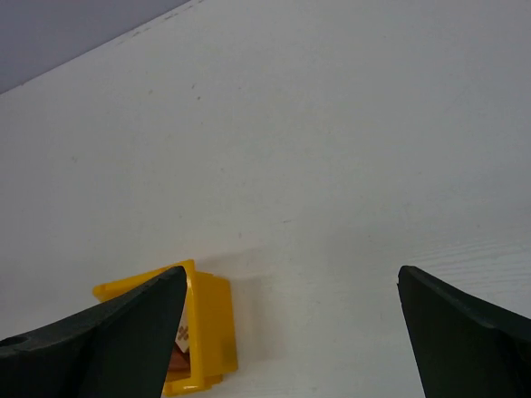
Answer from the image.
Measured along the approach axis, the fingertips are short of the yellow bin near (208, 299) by 8.8 centimetres.
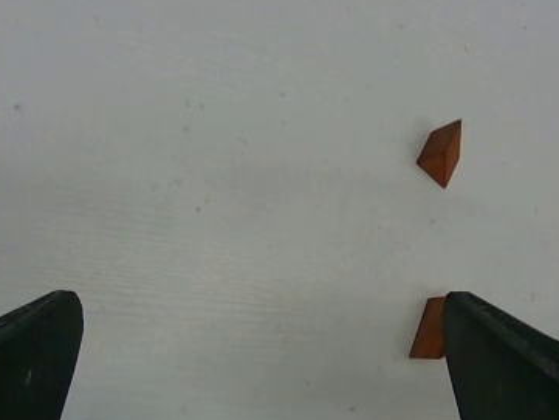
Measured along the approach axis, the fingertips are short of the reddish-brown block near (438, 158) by 22.6 centimetres.
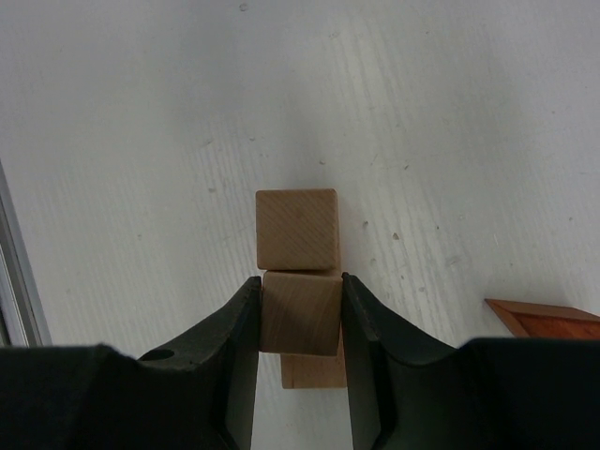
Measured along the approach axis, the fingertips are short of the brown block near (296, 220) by 1.3 centimetres.
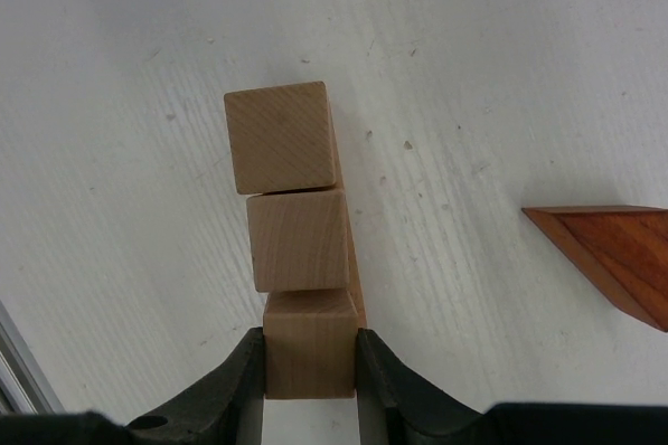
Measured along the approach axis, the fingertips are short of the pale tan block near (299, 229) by 1.3 centimetres.
